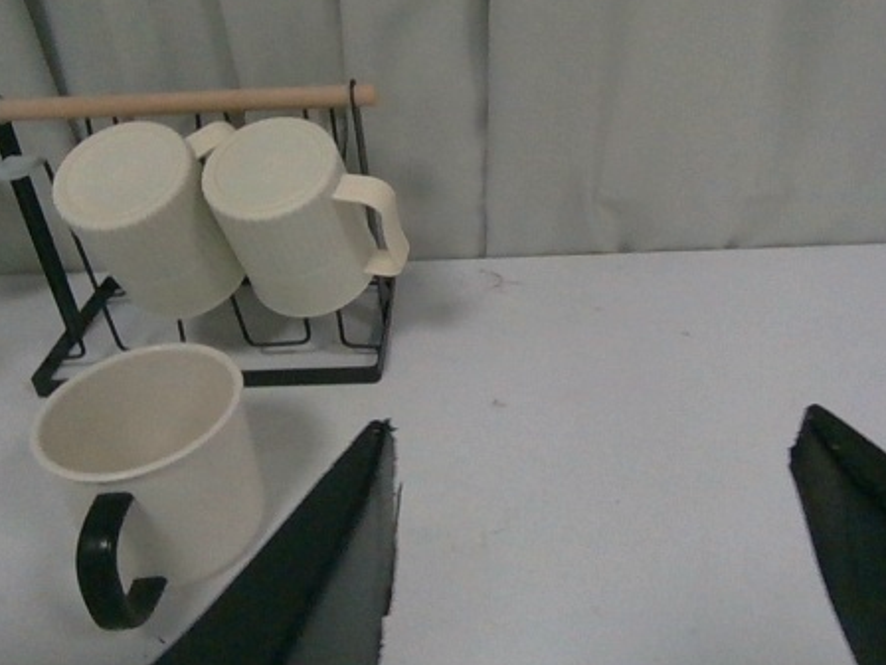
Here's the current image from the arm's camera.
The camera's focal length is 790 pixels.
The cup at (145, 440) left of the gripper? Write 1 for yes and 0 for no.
1
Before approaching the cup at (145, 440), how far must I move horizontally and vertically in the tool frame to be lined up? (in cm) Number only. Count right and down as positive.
-19.5, 22.5
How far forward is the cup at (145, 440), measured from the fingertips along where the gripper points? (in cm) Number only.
23.5
